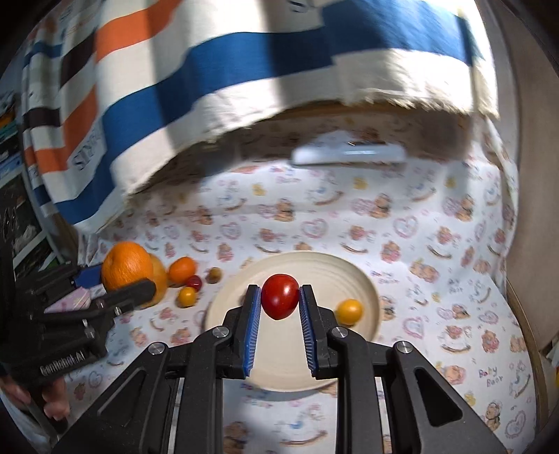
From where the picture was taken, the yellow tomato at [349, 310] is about 20.1 centimetres away.
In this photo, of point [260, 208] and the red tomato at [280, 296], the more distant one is point [260, 208].
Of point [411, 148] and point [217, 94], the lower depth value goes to point [217, 94].
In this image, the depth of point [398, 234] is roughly 26.8 centimetres.
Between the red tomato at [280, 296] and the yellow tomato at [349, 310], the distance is 12.0 centimetres.
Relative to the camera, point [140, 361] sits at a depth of 5.2 centimetres.
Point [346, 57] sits 14.1 centimetres from the camera.
